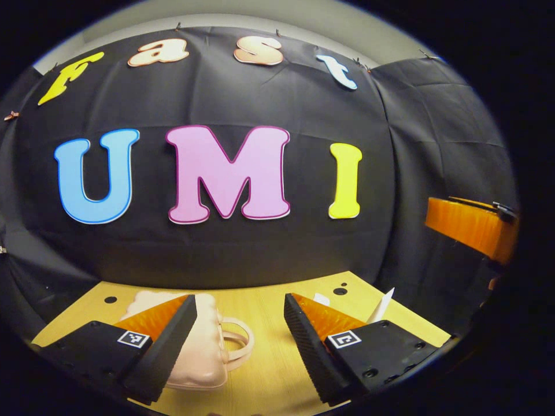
Input: the spot at pixel (x=315, y=118) vs the spot at pixel (x=173, y=212), which is further away
Output: the spot at pixel (x=315, y=118)
Input: the spot at pixel (x=124, y=226) vs the spot at pixel (x=296, y=292), which is further away
Output: the spot at pixel (x=296, y=292)
Input: the spot at pixel (x=118, y=117) vs the spot at pixel (x=339, y=319), which is further away
Output: the spot at pixel (x=118, y=117)
Input: What is the depth value of the spot at pixel (x=329, y=113)?
Output: 61.5 cm
